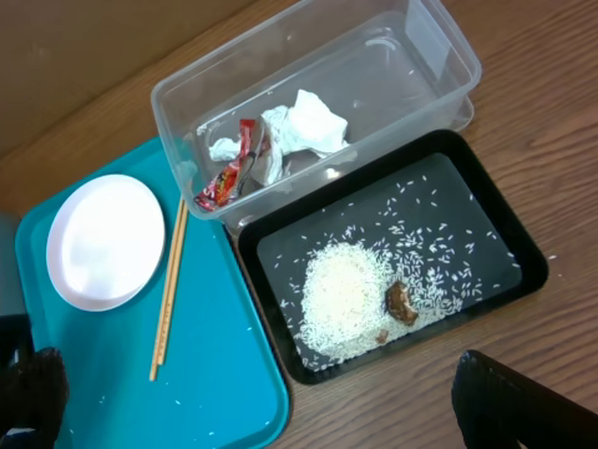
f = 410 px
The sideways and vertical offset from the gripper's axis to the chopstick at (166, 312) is 12 cm left and 24 cm down.
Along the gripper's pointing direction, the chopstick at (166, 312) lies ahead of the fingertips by 34 cm.
